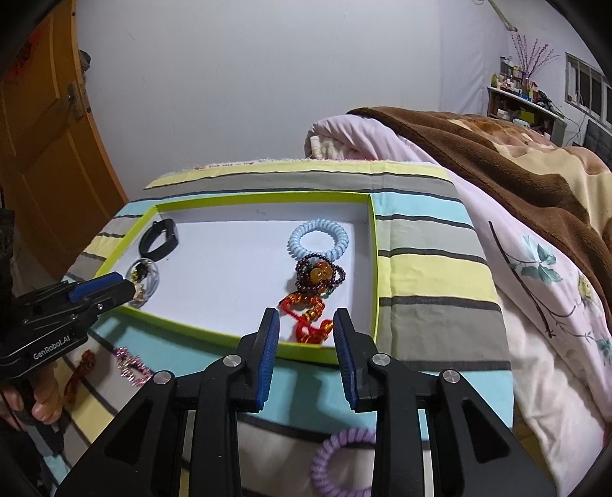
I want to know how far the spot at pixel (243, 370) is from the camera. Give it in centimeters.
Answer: ~7.5 centimeters
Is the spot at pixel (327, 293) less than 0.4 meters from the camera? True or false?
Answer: True
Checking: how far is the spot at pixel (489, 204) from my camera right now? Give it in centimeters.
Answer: ~28.8 centimeters
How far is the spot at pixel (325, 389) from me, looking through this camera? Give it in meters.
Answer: ~0.128 meters
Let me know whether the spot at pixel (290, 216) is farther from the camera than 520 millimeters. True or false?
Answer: False
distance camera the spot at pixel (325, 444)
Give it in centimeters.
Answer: ~10.0 centimeters
